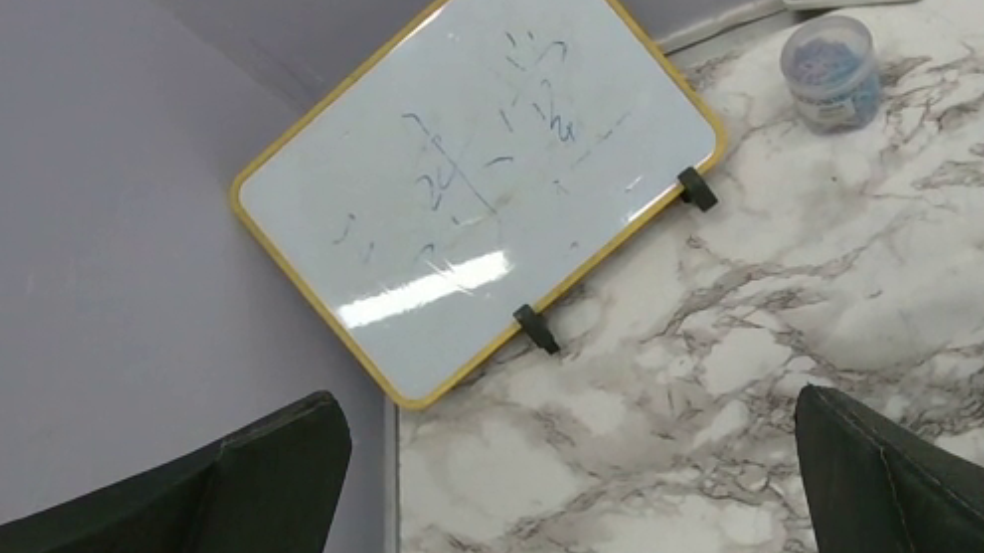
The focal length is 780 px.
1. What does the small whiteboard measure across? No need to be exact. Tell me briefly.
Roughly 210 millimeters.
2. What would the small whiteboard measure tip to tip? No need to be exact. Tell me briefly.
Best guess, 298 millimeters.
3. gripper aperture needed for the small blue-lidded jar? No need to be exact. Tell me briefly.
55 millimeters wide.
4. Work out how far the small whiteboard is from the camera's viewpoint. No need to be exact. Tell me briefly.
Depth: 542 millimeters.
5. What is the Euclidean distance between the small blue-lidded jar located at x=827, y=56 and the small whiteboard located at x=509, y=138? No need to be exact. Tell me briefly.
I get 218 millimeters.
